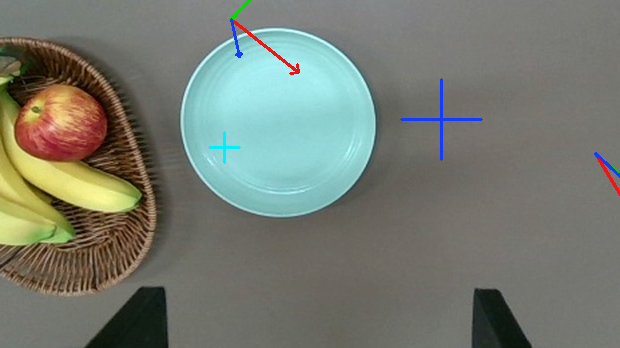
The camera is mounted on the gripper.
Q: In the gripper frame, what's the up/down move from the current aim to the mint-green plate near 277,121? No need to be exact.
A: Up by 0.01 m
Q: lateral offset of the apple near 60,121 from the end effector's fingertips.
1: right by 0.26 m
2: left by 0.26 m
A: 2
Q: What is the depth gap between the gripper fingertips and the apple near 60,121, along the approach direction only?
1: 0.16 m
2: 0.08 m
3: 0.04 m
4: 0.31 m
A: 4
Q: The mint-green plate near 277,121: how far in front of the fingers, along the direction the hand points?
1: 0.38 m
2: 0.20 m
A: 1
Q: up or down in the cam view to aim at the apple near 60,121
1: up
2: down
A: 1
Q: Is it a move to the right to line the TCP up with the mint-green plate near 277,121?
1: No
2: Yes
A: 1
